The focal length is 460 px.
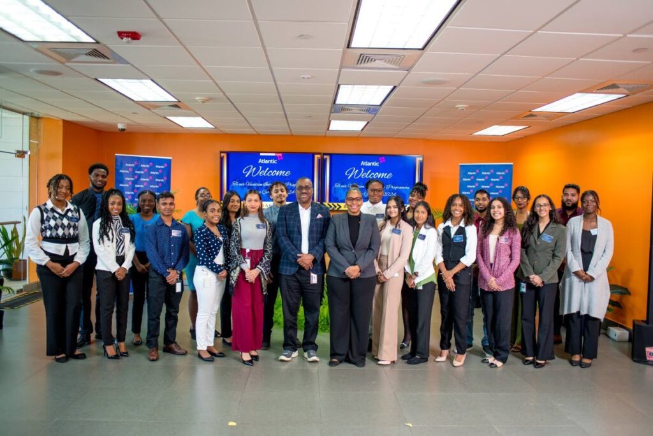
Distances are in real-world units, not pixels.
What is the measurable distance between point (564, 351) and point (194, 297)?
4.09 metres

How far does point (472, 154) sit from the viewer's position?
10.4 meters

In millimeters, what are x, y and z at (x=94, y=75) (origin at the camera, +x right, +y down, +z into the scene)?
(-2645, -1622, 5270)

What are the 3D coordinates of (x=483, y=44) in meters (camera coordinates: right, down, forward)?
(1.32, -1.47, 3.92)

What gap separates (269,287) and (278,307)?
3.41 ft

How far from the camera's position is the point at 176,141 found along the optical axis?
1010cm

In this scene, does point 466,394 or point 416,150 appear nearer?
point 466,394

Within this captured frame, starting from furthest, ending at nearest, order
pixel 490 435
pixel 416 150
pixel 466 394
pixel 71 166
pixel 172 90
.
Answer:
pixel 416 150 > pixel 71 166 > pixel 172 90 > pixel 466 394 > pixel 490 435

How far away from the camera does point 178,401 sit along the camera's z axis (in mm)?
3602

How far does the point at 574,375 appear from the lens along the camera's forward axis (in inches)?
174

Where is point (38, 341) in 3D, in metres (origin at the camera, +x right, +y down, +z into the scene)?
(-3.10, 1.34, 4.99)

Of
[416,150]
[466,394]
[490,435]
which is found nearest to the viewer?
[490,435]

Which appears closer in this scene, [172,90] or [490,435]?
[490,435]

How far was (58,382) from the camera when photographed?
3.90m

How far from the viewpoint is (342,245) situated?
4.34 m

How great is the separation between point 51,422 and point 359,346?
2.56 metres

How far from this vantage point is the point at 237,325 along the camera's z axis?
4.43m

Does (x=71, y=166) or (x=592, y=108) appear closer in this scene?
(x=592, y=108)

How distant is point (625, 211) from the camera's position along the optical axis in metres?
6.30

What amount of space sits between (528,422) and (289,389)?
1.86m

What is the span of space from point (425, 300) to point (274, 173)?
20.2ft

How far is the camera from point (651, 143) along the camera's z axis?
5.90 m

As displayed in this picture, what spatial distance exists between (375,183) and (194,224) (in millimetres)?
1983
